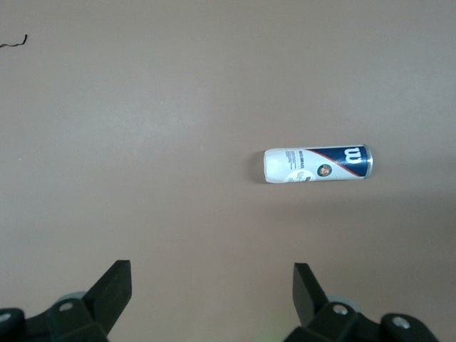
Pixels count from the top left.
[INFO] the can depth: 56.0cm
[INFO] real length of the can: 22.0cm
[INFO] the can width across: 6.8cm
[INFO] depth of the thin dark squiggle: 62.2cm
